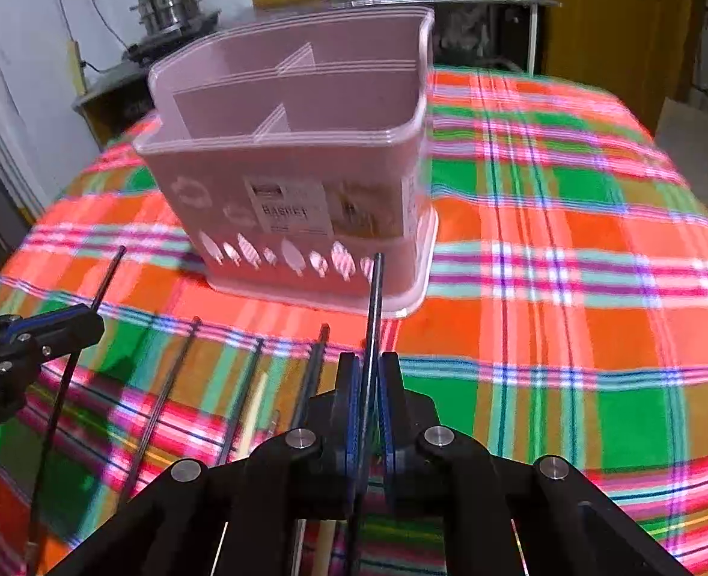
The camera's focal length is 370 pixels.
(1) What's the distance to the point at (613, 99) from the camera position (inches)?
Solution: 14.7 inches.
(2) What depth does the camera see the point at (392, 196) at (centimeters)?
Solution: 14.5 centimeters.
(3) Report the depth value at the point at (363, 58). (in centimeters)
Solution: 17.7 centimeters.
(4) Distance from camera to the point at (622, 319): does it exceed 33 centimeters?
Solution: Nope.
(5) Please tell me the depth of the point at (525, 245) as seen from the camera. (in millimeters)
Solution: 219 millimeters.
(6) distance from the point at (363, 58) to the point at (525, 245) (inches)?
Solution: 6.0 inches.
